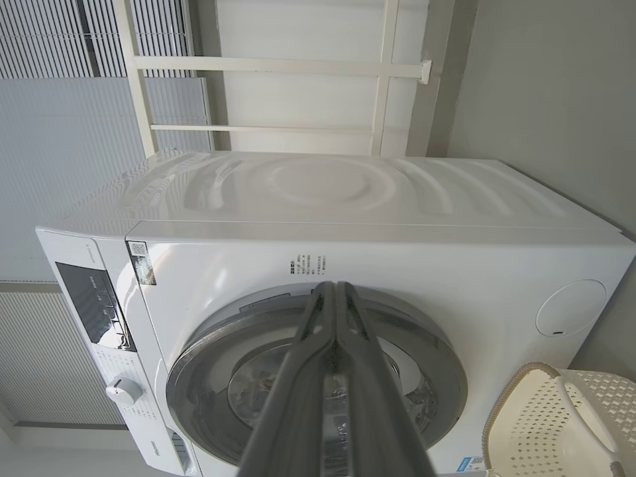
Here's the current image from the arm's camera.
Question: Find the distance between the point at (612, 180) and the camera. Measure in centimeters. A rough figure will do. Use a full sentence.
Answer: The point at (612, 180) sits 45 centimeters from the camera.

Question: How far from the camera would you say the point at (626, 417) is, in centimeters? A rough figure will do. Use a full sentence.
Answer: Relative to the camera, the point at (626, 417) sits at a depth of 33 centimeters.

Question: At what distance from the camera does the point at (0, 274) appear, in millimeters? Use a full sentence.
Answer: Relative to the camera, the point at (0, 274) sits at a depth of 1425 millimeters.

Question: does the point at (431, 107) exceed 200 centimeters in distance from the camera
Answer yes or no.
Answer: no

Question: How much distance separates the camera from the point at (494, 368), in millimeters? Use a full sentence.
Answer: The point at (494, 368) is at a depth of 488 millimeters.

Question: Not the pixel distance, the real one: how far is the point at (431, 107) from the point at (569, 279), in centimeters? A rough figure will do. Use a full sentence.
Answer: A straight line from the point at (431, 107) to the point at (569, 279) would be 71 centimeters long.

